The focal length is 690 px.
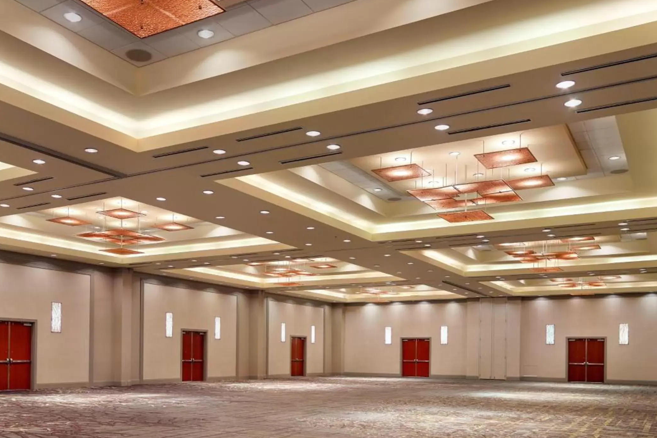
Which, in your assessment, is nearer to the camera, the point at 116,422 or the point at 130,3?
the point at 130,3

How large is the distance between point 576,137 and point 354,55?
607cm

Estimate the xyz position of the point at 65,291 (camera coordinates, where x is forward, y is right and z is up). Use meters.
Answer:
(24.79, -9.74, -2.69)

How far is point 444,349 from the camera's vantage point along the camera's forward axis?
4052 centimetres

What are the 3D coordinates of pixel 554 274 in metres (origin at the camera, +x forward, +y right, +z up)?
(29.24, 9.33, -2.32)

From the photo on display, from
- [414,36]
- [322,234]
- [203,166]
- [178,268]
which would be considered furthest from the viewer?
[178,268]

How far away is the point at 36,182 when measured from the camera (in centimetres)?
1403

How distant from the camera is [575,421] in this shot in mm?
15706

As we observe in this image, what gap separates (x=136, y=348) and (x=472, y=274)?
14.3 m

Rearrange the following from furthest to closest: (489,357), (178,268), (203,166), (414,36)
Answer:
(489,357) → (178,268) → (203,166) → (414,36)

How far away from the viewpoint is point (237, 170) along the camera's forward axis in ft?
42.3

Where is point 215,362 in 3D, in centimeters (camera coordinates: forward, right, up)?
(3192, -534, -676)

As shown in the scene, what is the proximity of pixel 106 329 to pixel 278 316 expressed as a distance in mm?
12638

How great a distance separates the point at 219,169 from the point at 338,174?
4301 millimetres

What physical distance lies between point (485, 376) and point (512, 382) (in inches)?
85.0

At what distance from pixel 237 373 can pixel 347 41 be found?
26835mm

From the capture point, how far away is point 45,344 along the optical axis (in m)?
23.7

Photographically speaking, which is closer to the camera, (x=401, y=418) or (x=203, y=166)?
(x=203, y=166)

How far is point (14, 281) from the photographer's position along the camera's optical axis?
2283 cm

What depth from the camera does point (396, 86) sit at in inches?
367

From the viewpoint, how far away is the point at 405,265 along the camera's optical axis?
1031 inches

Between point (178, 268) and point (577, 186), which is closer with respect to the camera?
point (577, 186)

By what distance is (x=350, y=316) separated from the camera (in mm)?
43940
